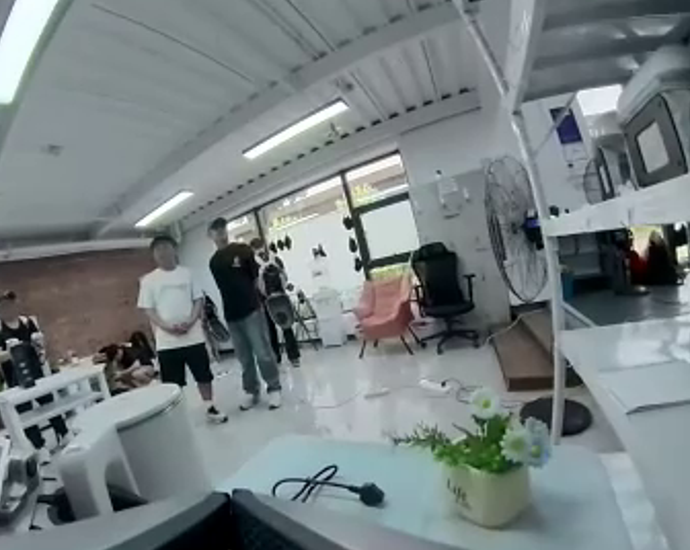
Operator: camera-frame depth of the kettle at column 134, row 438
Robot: 0.2 meters
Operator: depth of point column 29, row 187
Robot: 2.3 meters
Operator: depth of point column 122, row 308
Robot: 4.1 meters
